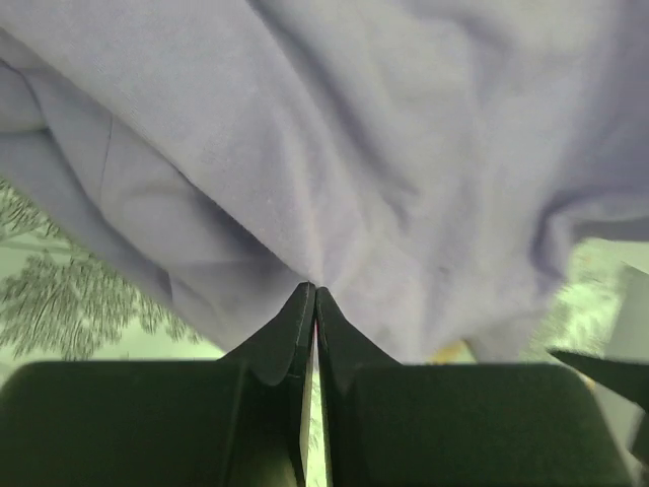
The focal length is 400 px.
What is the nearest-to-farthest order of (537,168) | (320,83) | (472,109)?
(320,83), (472,109), (537,168)

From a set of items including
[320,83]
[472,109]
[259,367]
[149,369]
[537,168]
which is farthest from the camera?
[537,168]

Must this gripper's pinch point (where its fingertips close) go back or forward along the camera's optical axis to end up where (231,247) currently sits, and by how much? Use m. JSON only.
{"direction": "forward", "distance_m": 0.021}

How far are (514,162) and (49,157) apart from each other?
11.58 inches

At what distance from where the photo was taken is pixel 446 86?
8.30 inches

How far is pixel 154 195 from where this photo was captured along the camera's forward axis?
14.7cm

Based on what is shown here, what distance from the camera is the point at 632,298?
538 mm

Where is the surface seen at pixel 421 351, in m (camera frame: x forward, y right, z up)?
(0.268, 0.071, -0.070)

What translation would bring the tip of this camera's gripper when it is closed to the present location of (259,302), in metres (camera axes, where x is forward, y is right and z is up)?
(0.036, -0.025, -0.008)

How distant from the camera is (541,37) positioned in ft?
0.830

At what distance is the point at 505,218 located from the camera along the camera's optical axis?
305 millimetres

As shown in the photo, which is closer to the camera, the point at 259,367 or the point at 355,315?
the point at 259,367

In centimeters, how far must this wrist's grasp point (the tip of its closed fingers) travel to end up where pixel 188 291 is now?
5.9

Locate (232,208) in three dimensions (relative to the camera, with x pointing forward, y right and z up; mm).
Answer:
(158, -33, 15)

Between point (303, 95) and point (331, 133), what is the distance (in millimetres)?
25

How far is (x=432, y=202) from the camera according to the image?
0.241 m

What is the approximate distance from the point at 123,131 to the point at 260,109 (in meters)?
0.051

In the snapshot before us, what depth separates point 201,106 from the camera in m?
0.142

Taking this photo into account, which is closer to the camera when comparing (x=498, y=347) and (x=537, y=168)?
(x=537, y=168)

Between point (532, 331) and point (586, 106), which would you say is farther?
point (532, 331)

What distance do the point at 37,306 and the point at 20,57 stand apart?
0.294 ft

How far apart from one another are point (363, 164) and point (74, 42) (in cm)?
13.5

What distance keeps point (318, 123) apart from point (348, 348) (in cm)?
12.2

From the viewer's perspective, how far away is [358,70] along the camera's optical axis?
0.587ft

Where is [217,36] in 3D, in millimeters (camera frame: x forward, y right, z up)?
(142, -36, 76)

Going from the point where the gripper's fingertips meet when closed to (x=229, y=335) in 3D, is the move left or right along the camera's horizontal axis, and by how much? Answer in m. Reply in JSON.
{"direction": "left", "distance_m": 0.040}

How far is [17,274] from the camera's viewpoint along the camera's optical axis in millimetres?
147
